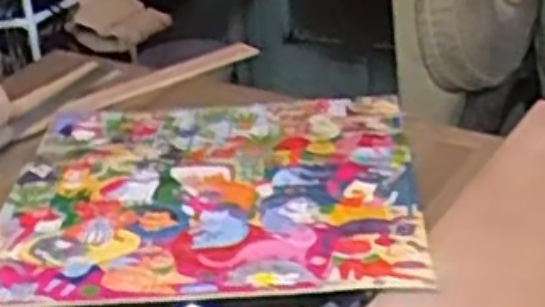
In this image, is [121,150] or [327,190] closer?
[327,190]

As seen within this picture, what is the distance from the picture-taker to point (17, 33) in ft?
7.703

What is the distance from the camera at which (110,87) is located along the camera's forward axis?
1518 millimetres

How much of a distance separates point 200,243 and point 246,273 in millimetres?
92

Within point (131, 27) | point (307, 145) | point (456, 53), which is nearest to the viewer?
point (307, 145)

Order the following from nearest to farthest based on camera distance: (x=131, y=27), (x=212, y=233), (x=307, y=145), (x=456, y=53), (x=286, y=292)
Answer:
(x=286, y=292) < (x=212, y=233) < (x=307, y=145) < (x=456, y=53) < (x=131, y=27)

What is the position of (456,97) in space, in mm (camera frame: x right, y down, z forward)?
(357, -109, 1957)

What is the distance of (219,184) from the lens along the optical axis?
1.223 metres

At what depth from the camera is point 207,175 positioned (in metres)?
1.249

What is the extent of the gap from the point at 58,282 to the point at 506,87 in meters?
1.177

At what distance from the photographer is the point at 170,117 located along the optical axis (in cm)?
145.9

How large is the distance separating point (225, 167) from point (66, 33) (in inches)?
50.12

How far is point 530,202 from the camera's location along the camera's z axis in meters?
1.139

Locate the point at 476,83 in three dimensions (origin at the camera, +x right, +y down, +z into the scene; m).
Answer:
(0.391, -0.134, 1.930)

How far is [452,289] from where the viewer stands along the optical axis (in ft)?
3.316

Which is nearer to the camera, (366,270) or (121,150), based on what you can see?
(366,270)

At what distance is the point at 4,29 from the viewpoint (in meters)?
2.319

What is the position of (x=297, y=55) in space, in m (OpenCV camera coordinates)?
(0.069, -0.277, 2.798)

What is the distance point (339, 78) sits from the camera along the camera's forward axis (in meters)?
2.921

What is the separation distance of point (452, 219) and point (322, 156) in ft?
0.779

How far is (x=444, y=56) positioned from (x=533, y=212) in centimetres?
73.0

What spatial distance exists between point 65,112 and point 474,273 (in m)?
0.692

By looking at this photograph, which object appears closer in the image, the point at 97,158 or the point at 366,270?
the point at 366,270
